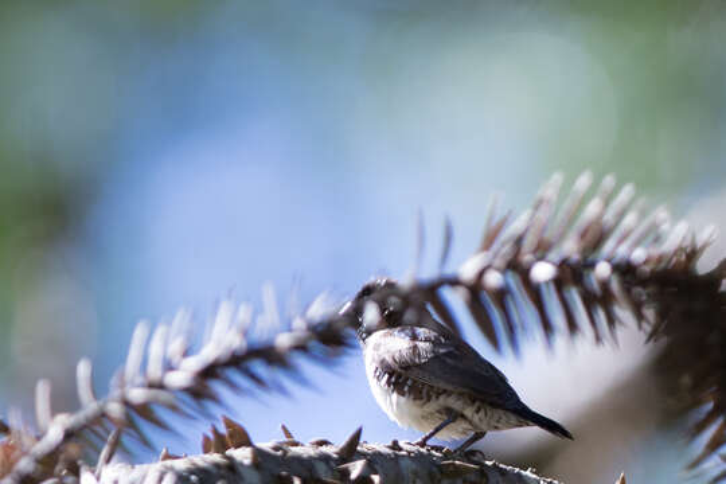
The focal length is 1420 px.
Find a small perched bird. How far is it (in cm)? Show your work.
Pixel: (432, 373)
Edge pixels: (346, 305), (572, 437)
Size in pixels = √((572 − 346)² + (437 − 305)²) = 262 px
Physical size ≈ 9.0 cm
Distance from the camera = focal length × physical size ÷ size in pixels = 1420 × 9.0 ÷ 262 = 48.8 cm
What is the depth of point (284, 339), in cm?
28.0
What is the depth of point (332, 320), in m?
0.28
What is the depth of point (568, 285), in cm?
32.1
